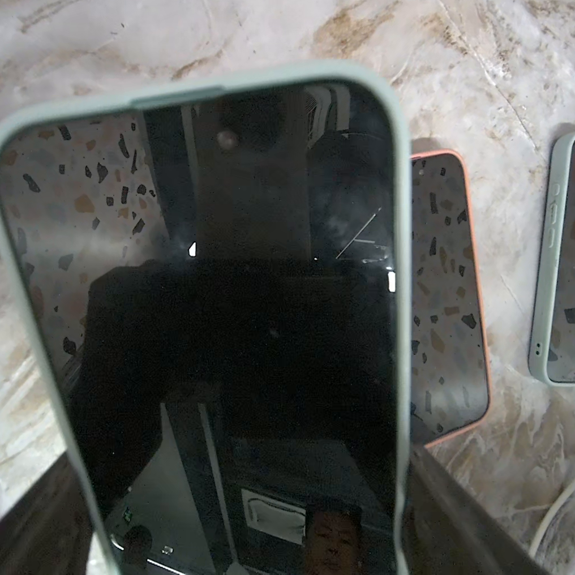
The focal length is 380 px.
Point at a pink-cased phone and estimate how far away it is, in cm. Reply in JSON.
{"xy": [452, 380], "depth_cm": 21.3}
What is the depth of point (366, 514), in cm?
8.4
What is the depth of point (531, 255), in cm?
24.0
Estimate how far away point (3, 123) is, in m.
0.15
